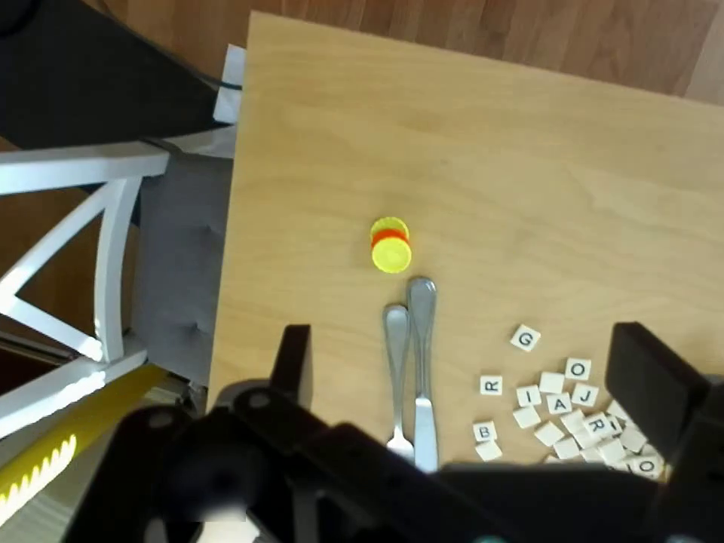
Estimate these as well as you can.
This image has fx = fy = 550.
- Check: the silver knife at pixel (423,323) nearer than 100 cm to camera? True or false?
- True
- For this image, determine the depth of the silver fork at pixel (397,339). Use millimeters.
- Maybe 494 mm.
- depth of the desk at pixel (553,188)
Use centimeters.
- It's roughly 42.7 cm from the lens.
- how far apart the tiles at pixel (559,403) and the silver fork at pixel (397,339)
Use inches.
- About 6.0 in.
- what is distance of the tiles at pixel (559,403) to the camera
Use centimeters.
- Its depth is about 48.5 cm.
